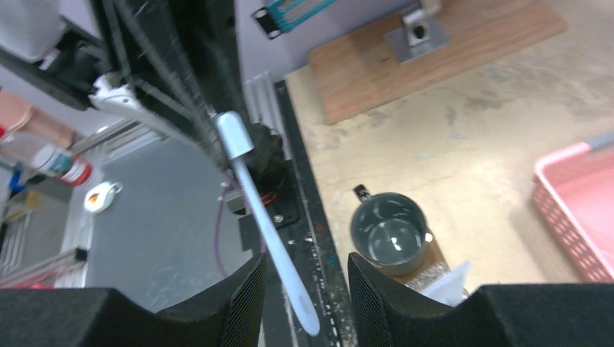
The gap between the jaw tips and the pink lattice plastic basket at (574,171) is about 428 millimeters.
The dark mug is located 329 millimeters from the end effector's fingertips.
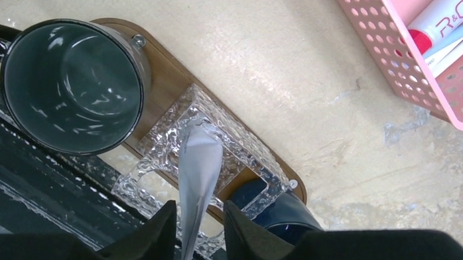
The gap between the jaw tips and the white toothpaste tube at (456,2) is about 302 millimeters.
